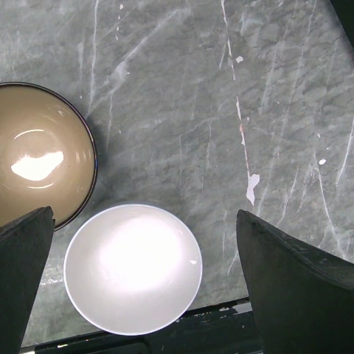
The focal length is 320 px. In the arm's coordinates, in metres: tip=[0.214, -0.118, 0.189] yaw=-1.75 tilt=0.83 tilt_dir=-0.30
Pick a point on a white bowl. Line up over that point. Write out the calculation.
White bowl: at (133, 269)
Going straight down, the gripper lands at: (128, 185)
Error right in the image ≈ 0.004 m
Error up in the image ≈ -0.084 m
Image right, in the arm's axes = (cos(yaw), sin(yaw)) = (cos(-1.75), sin(-1.75)) = (-0.178, -0.984)
Image up, in the arm's axes = (-sin(yaw), cos(yaw)) = (0.984, -0.178)
Move = error right · image right + error up · image up = 0.004 · (-0.178, -0.984) + (-0.084) · (0.984, -0.178) = (-0.083, 0.011) m
Goal = tip + move = (0.214, -0.118) + (-0.083, 0.011) = (0.131, -0.107) m
Length of the move = √((-0.083)² + 0.011²) = 0.084 m
Lined up before the move (within 0.02 m)? 0.084 ≥ 0.02, so no
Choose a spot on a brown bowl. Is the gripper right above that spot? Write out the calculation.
Brown bowl: at (18, 155)
Going straight down, the gripper lands at: (128, 185)
Error right in the image ≈ -0.104 m
Error up in the image ≈ 0.030 m
Image right, in the arm's axes = (cos(yaw), sin(yaw)) = (cos(-1.75), sin(-1.75)) = (-0.178, -0.984)
Image up, in the arm's axes = (-sin(yaw), cos(yaw)) = (0.984, -0.178)
Move = error right · image right + error up · image up = -0.104 · (-0.178, -0.984) + 0.030 · (0.984, -0.178) = (0.048, 0.097) m
Goal = tip + move = (0.214, -0.118) + (0.048, 0.097) = (0.262, -0.021) m
Length of the move = √(0.048² + 0.097²) = 0.108 m
Lined up (within 0.02 m)? 0.108 ≥ 0.02, so no
